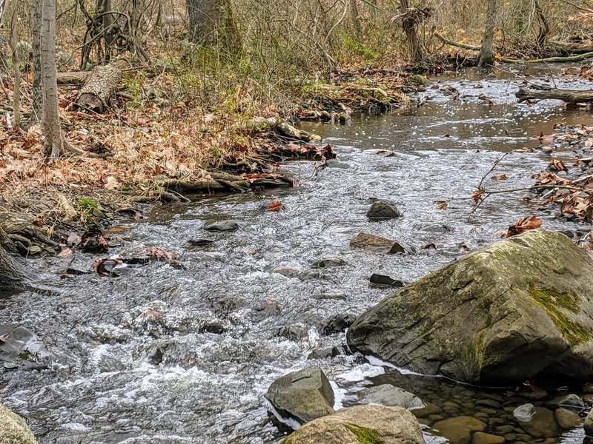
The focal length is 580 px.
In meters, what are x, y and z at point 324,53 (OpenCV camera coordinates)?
(0.75, -4.55, 15.76)

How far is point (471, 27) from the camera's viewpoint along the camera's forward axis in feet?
72.2

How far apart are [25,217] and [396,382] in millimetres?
4160

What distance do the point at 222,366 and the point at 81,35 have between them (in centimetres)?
1481

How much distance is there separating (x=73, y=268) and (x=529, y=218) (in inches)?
171

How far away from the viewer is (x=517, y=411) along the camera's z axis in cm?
310

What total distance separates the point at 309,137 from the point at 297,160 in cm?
111

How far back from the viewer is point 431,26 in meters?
19.6

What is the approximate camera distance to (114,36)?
41.5 feet

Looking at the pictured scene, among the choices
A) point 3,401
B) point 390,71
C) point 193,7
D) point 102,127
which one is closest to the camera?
point 3,401

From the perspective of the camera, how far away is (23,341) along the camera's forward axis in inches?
153

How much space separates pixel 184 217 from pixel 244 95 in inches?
176

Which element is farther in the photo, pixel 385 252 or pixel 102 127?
pixel 102 127

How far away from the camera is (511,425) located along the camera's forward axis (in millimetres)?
2980

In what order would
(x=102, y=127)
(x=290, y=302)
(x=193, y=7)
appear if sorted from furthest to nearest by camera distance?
(x=193, y=7)
(x=102, y=127)
(x=290, y=302)

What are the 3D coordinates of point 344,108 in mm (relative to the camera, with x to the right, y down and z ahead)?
(1082, -2576, 13227)

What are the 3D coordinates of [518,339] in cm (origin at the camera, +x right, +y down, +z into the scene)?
(123, 65, 324)

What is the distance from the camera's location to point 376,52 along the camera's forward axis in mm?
18953

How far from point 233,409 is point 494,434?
1378 millimetres

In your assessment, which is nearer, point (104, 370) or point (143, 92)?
point (104, 370)

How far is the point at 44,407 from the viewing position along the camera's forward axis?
3.27 metres

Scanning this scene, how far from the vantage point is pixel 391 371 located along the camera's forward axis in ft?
11.9

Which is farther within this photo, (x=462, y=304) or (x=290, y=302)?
(x=290, y=302)
